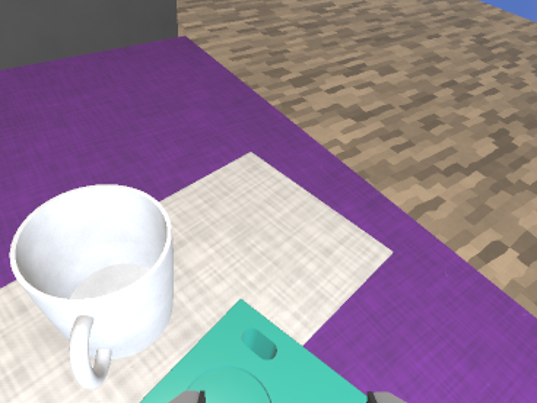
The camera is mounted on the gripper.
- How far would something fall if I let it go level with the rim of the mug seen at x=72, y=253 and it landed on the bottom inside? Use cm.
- About 8.6 cm.
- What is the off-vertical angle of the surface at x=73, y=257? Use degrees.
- About 4 degrees.
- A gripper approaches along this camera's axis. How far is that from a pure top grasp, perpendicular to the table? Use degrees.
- About 45 degrees.
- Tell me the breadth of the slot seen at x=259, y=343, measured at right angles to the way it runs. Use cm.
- About 1.4 cm.
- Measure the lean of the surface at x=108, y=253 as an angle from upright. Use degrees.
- About 5 degrees.
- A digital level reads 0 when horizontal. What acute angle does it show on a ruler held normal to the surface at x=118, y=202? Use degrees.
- About 1 degree.
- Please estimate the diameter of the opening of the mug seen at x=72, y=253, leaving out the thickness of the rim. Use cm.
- About 8.9 cm.
